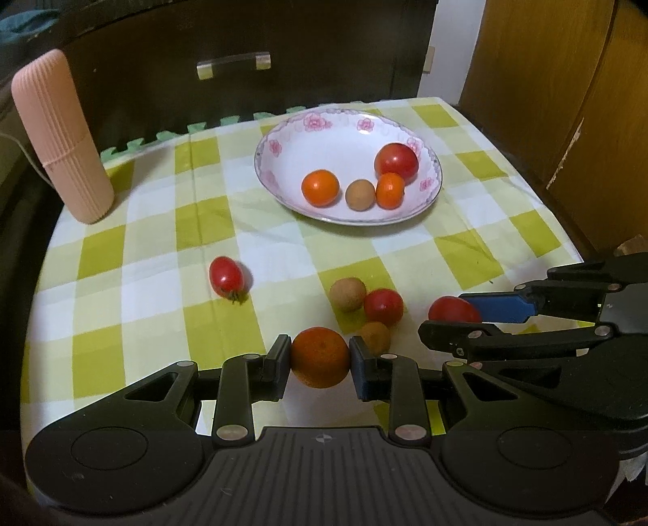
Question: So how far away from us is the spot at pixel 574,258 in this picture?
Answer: 26.6 cm.

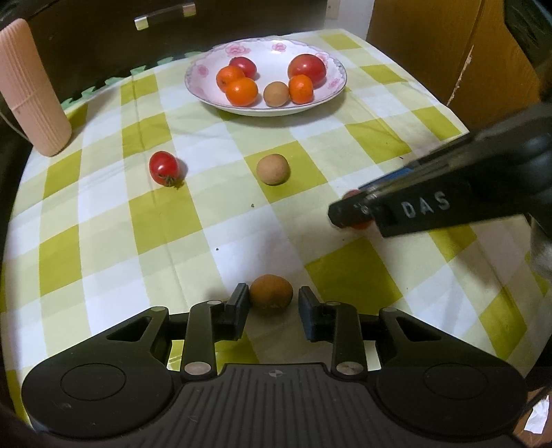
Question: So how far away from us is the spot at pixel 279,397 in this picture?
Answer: 5.1 cm.

